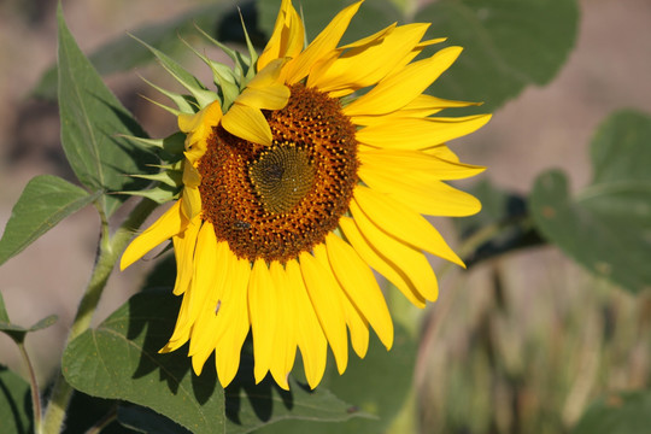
Where along the depth axis is the green leaf at (97,128), counting from the camera? [mm]

Approx. 647 mm

Let's figure out how wide the yellow petal at (418,132) is. [mm]

Approx. 16 mm

What's the actual width across the brown seed disc at (281,180)? [mm]

Approx. 90 mm

Is it the green leaf at (97,128) or the yellow petal at (418,132) that's larger?

The green leaf

Guess how far the green sepal at (182,76) is from the lens. [mm]

Approx. 573 mm

What's the distance to the brown seed disc at (281,180) from the camera position? [mm]

Approx. 648 mm

How long is the green sepal at (182,76) in reality? [mm]

Approx. 48 mm

